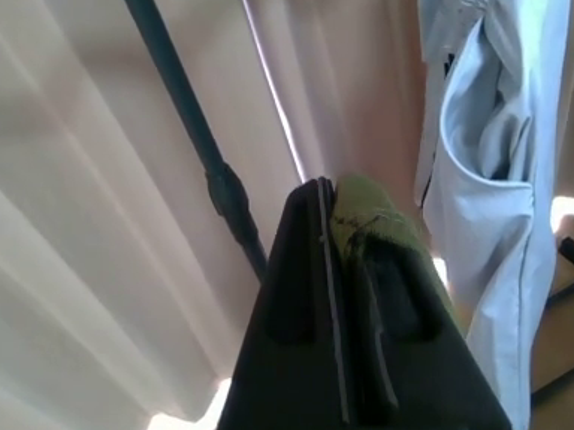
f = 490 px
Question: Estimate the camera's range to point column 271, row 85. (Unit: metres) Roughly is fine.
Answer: about 0.71 metres

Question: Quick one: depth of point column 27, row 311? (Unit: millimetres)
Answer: about 780 millimetres

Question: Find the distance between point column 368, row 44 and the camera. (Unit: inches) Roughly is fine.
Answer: about 29 inches

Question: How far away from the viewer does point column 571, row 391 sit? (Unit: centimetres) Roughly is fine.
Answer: about 106 centimetres

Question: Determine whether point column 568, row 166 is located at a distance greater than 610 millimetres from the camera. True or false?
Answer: true

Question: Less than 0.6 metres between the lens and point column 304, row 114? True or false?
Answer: false

